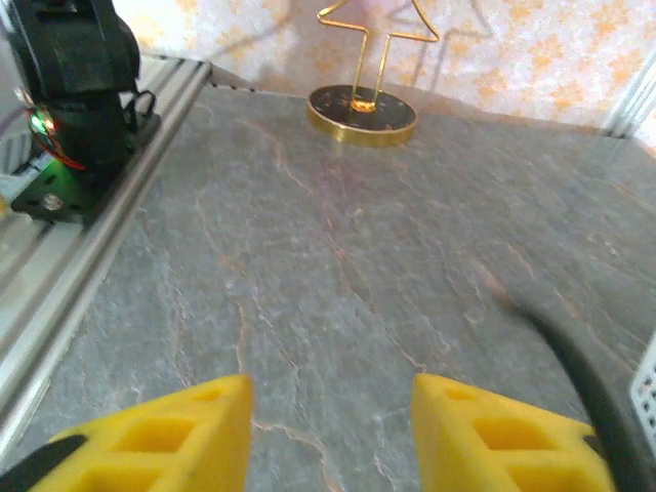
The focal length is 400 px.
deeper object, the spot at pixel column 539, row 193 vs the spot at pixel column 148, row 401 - the spot at pixel column 539, row 193
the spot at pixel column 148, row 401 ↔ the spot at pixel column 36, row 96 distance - 26 cm
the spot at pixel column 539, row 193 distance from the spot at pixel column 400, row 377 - 34 cm
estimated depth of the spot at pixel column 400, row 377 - 28 cm
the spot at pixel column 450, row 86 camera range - 68 cm
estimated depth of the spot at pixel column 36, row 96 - 32 cm
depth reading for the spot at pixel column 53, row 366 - 25 cm
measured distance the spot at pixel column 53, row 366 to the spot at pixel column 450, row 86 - 67 cm
